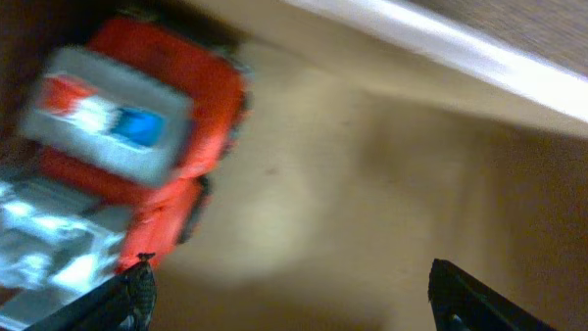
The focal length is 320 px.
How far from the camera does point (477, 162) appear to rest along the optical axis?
0.17 m

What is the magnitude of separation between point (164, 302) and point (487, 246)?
7.16 inches

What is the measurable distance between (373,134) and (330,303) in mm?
97

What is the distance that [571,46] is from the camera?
160 mm

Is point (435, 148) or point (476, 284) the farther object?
point (435, 148)

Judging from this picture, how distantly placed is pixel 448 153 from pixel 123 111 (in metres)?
0.15

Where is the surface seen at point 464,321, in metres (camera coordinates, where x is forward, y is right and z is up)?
(0.080, 0.042, -0.039)

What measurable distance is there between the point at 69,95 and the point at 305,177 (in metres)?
0.11

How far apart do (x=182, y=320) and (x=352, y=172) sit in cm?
12.5

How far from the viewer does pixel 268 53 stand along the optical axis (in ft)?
0.49

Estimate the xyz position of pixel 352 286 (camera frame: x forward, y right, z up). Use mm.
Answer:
(179, 33, -68)

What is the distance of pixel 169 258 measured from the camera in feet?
0.55

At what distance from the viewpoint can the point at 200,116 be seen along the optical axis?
11.1 centimetres

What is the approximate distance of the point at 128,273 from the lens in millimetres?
82

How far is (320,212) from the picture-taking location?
16.9 cm

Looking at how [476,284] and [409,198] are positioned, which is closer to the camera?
[476,284]

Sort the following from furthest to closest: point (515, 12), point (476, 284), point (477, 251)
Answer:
point (477, 251)
point (515, 12)
point (476, 284)

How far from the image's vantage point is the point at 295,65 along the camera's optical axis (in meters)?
0.15

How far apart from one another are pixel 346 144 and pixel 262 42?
0.06m

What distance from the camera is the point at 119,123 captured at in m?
0.09

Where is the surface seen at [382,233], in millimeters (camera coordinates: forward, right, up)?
(174, 48, -37)

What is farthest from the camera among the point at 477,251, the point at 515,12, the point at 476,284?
the point at 477,251

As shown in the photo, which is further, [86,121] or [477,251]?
[477,251]
